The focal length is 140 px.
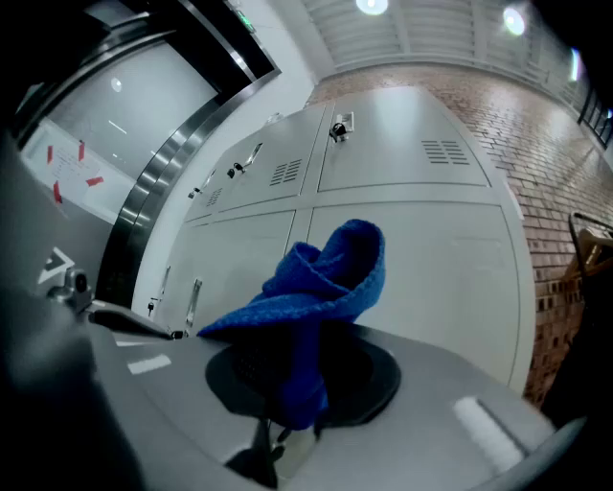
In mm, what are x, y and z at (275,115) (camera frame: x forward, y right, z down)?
(564, -158, -636)

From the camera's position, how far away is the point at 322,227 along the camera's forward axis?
0.635 ft

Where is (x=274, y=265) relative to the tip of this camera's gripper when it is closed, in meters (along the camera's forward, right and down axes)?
(0.097, -0.040, -0.024)

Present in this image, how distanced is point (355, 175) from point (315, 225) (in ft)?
0.34

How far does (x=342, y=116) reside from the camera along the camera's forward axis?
0.30m

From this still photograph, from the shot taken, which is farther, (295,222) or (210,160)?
(210,160)

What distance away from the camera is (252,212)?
0.917 ft

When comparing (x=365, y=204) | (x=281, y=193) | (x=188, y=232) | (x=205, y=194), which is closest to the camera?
(x=365, y=204)

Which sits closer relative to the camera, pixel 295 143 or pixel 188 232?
pixel 295 143

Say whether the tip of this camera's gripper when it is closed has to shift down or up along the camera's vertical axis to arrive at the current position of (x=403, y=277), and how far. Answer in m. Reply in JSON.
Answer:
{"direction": "up", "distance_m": 0.020}

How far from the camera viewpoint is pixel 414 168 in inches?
6.51

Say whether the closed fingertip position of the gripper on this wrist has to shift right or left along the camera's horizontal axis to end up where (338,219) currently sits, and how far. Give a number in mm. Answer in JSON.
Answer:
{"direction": "right", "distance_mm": 48}

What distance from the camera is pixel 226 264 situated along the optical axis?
254 millimetres

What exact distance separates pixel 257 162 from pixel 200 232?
261 mm

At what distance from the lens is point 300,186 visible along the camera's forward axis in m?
0.25

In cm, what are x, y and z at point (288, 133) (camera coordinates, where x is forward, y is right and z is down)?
(37.2, -5.7, -33.5)

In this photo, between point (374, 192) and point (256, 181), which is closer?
point (374, 192)

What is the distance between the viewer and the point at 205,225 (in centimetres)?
36.7

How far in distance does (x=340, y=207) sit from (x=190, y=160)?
0.80 m

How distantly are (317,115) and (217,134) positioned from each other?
0.66 metres

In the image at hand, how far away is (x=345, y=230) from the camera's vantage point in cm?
9.4

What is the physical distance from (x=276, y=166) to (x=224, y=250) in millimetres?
224

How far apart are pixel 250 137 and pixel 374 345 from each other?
765 mm

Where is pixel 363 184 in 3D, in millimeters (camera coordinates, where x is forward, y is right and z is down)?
(192, 80, -87)

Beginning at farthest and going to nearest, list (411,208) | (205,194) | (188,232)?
(205,194) → (188,232) → (411,208)

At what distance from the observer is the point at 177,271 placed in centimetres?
36.0

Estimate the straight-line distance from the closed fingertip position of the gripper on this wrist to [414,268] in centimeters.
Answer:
12.1
